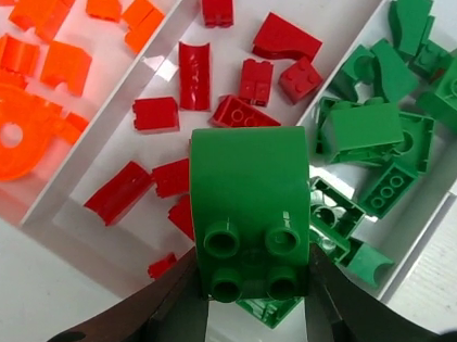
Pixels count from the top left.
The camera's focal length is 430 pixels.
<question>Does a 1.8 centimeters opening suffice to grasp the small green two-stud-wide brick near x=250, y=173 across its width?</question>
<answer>no</answer>
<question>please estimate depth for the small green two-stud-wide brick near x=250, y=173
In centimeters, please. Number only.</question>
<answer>11.0</answer>
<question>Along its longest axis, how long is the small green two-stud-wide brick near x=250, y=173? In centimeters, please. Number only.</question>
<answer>4.8</answer>
